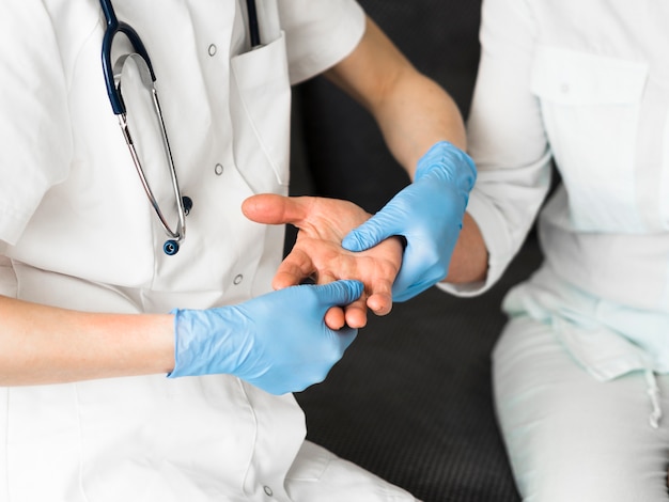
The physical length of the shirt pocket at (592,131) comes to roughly 0.2 metres.
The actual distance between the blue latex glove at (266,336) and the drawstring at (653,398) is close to 0.4 metres.
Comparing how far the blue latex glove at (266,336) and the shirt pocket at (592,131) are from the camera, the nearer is the blue latex glove.
